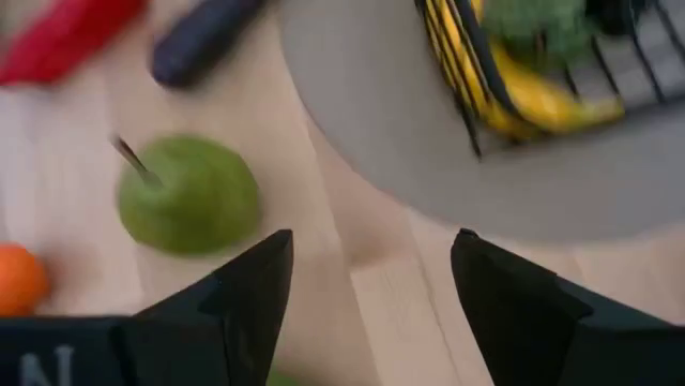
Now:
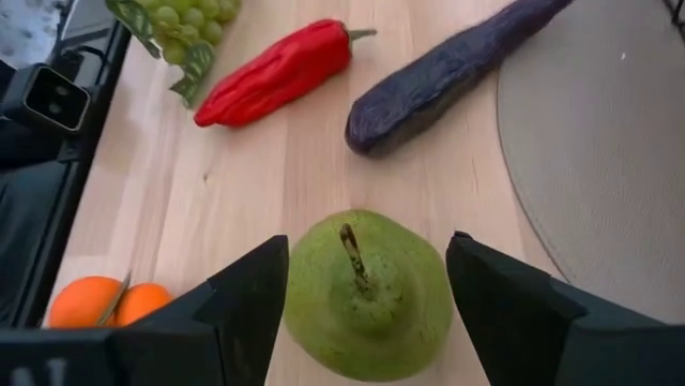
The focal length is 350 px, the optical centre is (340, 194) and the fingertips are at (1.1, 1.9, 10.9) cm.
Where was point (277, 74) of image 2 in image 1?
[75, 25]
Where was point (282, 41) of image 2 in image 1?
out of view
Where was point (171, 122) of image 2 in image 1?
out of view
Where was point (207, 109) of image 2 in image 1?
[8, 71]
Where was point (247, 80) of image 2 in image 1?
[46, 36]
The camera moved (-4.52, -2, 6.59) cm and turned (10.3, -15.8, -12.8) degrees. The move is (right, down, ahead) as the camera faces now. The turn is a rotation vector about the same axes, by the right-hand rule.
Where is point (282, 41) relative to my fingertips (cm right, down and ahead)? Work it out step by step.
Same point in image 1: out of view, so can't triangulate
Depth ≈ 24.2 cm
Right of the camera = (x - centre x) × depth / focal length = (282 - 340) × 24.2 / 350 = -4.0 cm
Down from the camera = (y - centre y) × depth / focal length = (41 - 194) × 24.2 / 350 = -10.6 cm
From the fingertips = (right, down, depth) - fingertips = (-4.0, -10.6, 24.2) - (1.1, 1.9, 10.9) = (-5.1, -12.5, 13.3) cm
Would the fingertips close on that exact spot? no
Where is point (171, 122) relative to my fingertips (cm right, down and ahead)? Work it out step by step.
Same point in image 1: out of view, so can't triangulate
Depth ≈ 29.3 cm
Right of the camera ≈ -14.3 cm
Down from the camera ≈ -6.0 cm
From the fingertips = (right, down, depth) - fingertips = (-14.3, -6.0, 29.3) - (1.1, 1.9, 10.9) = (-15.4, -7.9, 18.4) cm
Would the fingertips close on that exact spot? no
